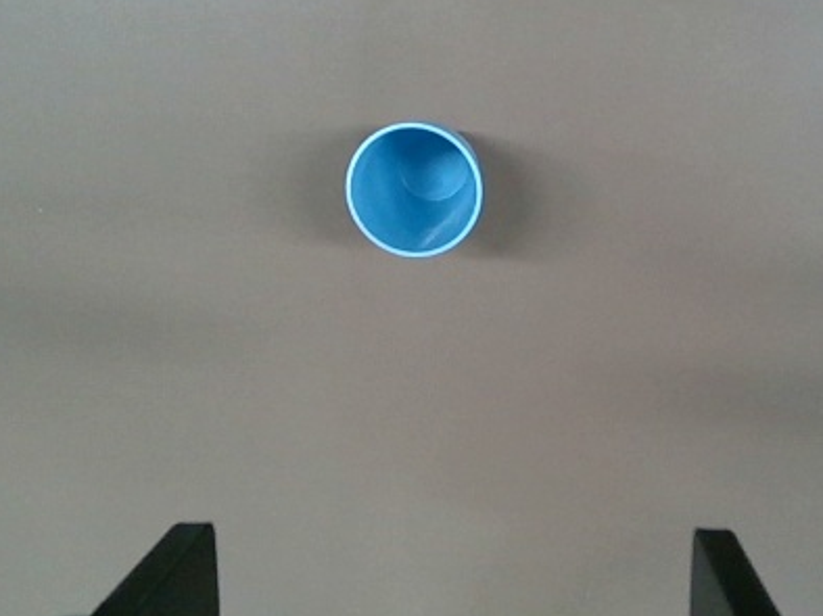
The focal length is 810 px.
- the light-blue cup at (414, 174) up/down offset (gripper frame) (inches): 3 up
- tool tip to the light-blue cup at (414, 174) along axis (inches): 16
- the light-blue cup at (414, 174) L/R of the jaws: left
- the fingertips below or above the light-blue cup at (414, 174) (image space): below
